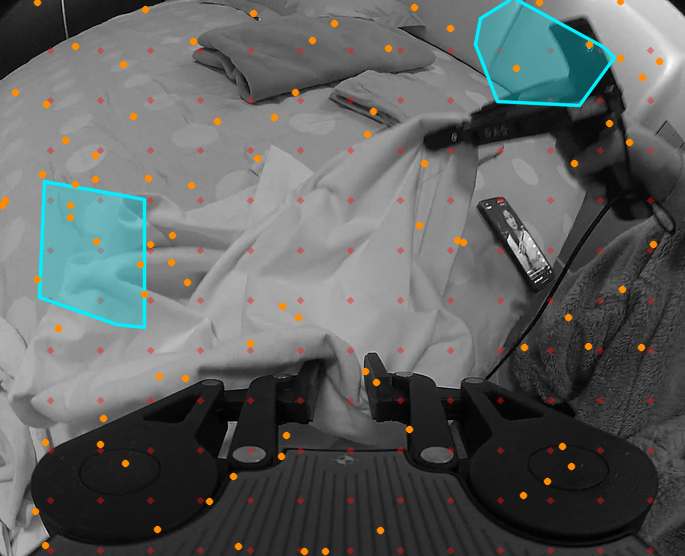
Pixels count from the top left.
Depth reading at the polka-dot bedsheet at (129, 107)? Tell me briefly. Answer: 16 in from the camera.
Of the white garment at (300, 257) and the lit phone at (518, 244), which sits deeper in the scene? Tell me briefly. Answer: The lit phone is farther.
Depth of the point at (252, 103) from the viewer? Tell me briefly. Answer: Approximately 18 in.
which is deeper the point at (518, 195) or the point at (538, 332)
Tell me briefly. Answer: The point at (518, 195) is more distant.
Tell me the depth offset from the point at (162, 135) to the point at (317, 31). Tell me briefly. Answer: Just about 5 in.
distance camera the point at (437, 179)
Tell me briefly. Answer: Approximately 11 in.
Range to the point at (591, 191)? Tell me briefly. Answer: About 8 in from the camera.
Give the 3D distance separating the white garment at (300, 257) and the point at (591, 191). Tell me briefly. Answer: Around 10 in.
